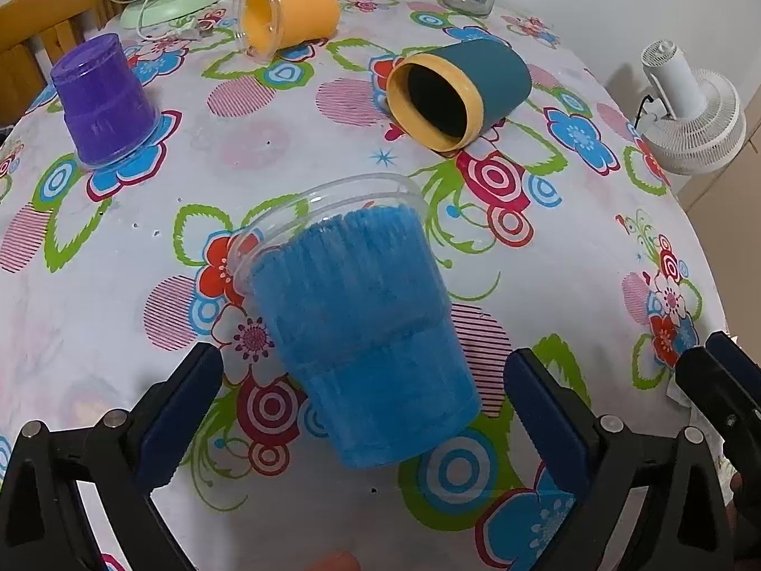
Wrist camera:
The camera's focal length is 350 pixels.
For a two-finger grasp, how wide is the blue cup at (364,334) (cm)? 5.7
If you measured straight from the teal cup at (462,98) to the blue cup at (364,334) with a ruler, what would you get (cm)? 14.6
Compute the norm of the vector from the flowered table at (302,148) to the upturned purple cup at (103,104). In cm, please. 13.9
